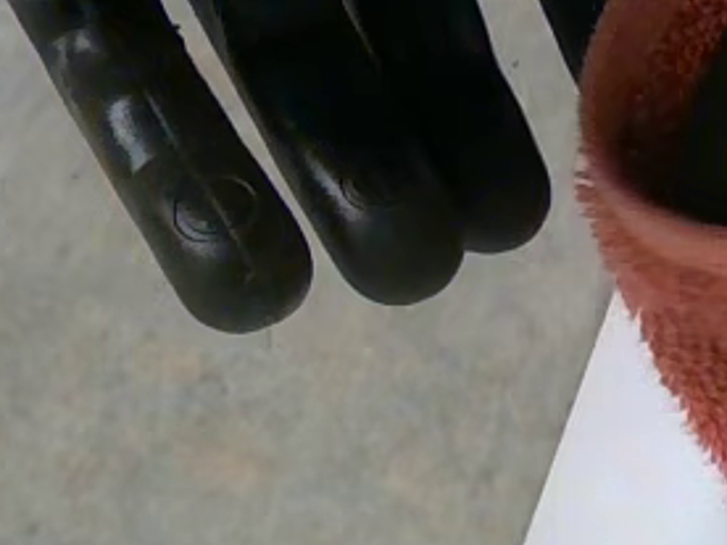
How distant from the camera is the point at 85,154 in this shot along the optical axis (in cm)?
50.3

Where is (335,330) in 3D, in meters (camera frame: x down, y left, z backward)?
(0.028, 0.012, -0.507)

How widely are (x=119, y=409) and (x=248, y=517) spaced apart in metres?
0.08

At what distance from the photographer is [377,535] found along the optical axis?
1.648ft

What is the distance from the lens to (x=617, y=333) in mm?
487

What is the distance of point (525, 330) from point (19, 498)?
248 millimetres

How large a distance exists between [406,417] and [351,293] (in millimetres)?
66

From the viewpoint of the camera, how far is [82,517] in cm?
49.3

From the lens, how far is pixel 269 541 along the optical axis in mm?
498

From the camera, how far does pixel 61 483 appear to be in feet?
1.62

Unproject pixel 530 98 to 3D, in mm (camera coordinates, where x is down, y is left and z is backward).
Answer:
(-88, -85, -521)

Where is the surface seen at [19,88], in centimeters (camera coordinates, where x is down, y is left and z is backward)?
(-8.4, 15.5, -50.3)

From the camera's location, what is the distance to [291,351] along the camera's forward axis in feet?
1.66

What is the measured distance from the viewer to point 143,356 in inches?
19.68

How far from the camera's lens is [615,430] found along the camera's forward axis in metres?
0.45
